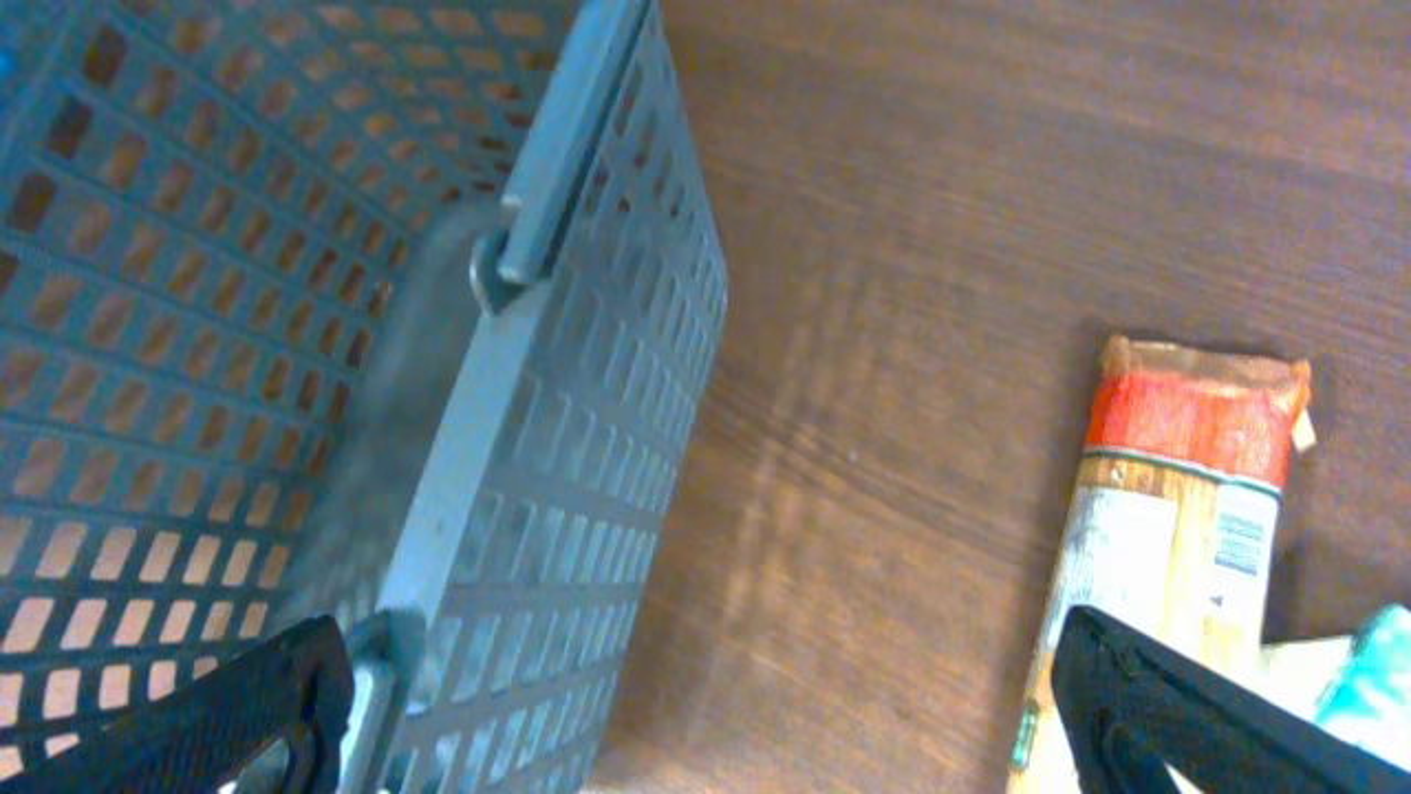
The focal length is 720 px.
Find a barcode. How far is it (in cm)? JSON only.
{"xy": [1242, 532], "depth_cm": 32.8}
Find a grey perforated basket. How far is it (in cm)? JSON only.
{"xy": [311, 440], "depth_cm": 45.3}
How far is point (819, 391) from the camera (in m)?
0.432
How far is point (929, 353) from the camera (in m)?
0.421
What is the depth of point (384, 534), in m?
0.449
